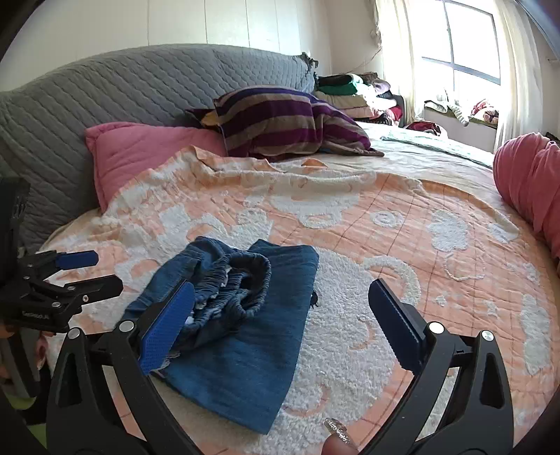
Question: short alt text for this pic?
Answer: Blue clothing on a bed, seen between gripper jaws

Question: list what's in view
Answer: A bed with a patterned cover, pillows, a grey headboard, dark blue clothing, a stack of folded fabrics, a window with curtains, and black grippers.

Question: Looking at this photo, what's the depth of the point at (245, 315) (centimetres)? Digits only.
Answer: 19

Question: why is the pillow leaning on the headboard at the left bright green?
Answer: It isn't green, the pillow at the left against the headboard is pink.

